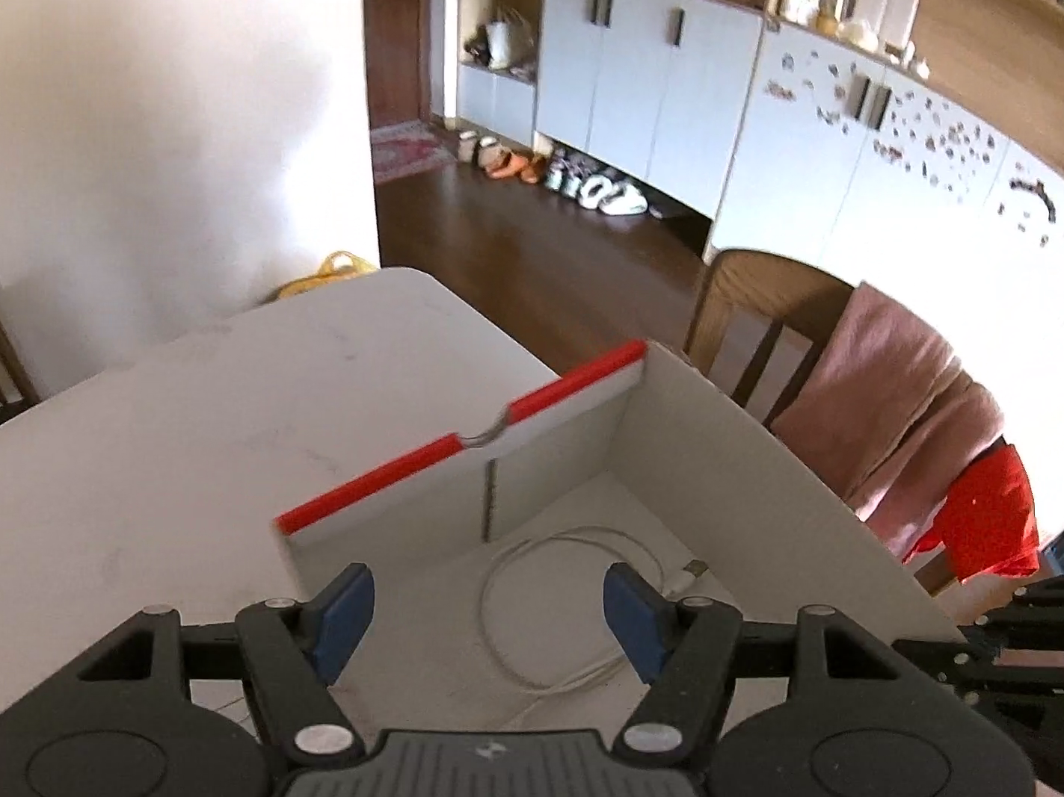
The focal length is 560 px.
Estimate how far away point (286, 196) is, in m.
1.055
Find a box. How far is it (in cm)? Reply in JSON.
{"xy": [629, 444], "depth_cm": 32.7}
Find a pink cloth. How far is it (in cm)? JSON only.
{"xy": [887, 420], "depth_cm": 45.8}
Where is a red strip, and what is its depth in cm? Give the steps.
Location: (418, 460)
Edge pixels: (278, 528), (460, 439)
Size in pixels = √((460 − 278)² + (528 − 439)²) = 203 px
Real size ≈ 8.3 cm
Distance = focal length × real size ÷ size in pixels = 560 × 8.3 ÷ 203 = 22.9 cm
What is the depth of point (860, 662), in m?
0.073
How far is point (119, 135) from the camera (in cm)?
73.2
